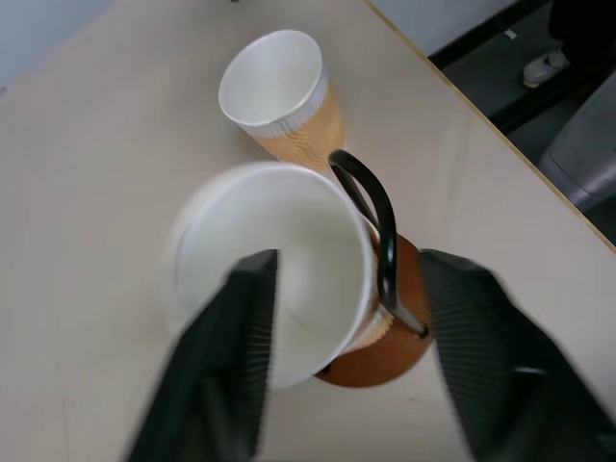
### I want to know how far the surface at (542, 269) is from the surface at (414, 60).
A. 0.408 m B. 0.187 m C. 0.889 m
B

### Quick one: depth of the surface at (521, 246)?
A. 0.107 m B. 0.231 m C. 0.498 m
B

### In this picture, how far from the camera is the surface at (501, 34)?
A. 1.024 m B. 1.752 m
A

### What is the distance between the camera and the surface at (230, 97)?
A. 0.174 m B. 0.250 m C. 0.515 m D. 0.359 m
B

